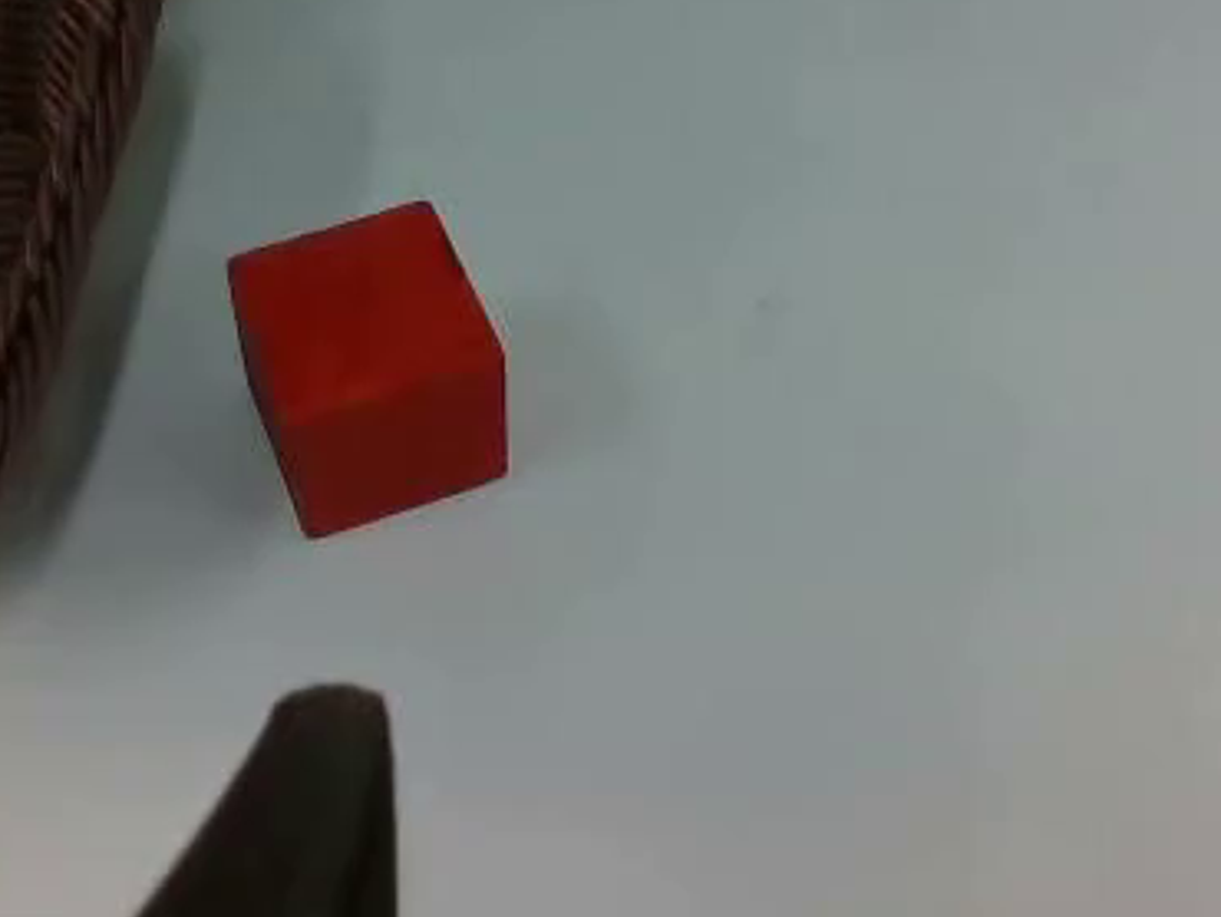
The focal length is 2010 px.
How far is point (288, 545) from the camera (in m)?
0.457
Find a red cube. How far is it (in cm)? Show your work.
Pixel: (371, 347)
Opposite edges: (329, 229), (421, 504)
Size in pixels = √((421 − 329)² + (504 − 229)²) = 290 px
True size ≈ 6.6 cm
Distance = focal length × true size ÷ size in pixels = 2010 × 6.6 ÷ 290 = 45.7 cm
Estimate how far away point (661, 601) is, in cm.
44.4
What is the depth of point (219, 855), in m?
0.093
